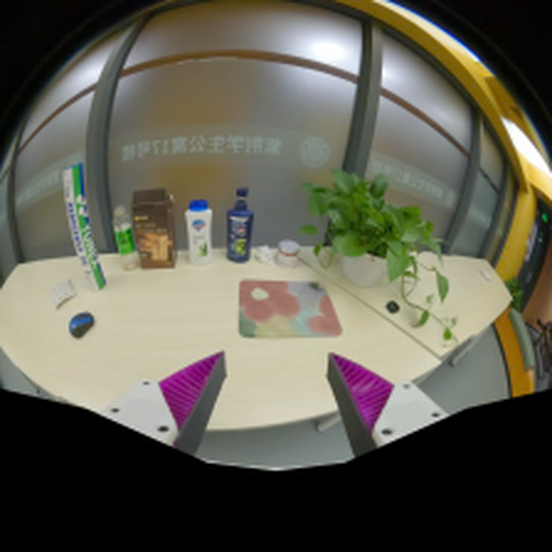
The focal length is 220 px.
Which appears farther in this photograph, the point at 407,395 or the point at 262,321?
the point at 262,321

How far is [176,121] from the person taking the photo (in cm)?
52.9

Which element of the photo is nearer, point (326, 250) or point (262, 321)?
point (262, 321)

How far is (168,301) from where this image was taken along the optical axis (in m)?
0.517

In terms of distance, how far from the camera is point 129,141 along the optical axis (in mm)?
512

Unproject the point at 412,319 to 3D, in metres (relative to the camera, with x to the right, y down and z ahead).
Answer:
(0.438, 0.141, 0.582)

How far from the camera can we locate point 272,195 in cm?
77.9

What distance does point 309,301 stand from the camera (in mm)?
589

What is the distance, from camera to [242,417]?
0.318m

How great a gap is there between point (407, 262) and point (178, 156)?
77.8 cm

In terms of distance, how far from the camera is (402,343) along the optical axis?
50.0 centimetres

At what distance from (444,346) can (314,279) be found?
0.498 meters

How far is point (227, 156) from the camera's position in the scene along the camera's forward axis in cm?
65.5

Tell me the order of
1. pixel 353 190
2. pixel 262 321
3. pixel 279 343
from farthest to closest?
pixel 353 190
pixel 262 321
pixel 279 343

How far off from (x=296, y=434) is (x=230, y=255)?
3.094 ft

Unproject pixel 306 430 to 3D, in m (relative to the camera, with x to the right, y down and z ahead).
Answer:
(0.159, 0.810, 0.905)

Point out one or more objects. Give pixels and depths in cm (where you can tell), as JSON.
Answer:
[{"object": "pale wooden table", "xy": [173, 346], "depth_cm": 41.4}, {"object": "tall green-and-white tube", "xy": [77, 220]}, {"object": "dark blue bottle", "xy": [240, 225], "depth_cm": 61.9}, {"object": "brown box", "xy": [156, 227], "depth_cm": 53.6}, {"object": "small green bottle", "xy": [124, 240], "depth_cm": 52.4}, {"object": "white bottle", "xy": [200, 230], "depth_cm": 59.7}]

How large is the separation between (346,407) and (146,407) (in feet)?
0.336
